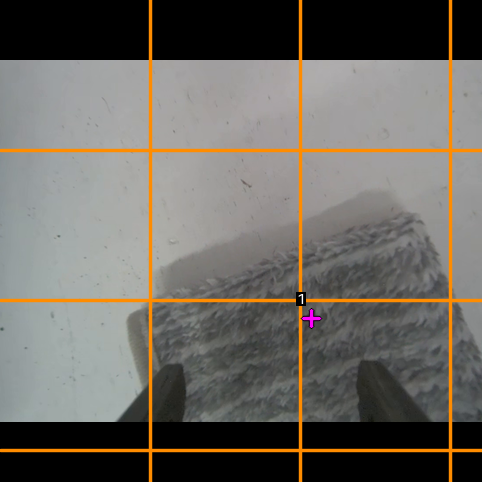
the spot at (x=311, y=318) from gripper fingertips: 3.3 cm.
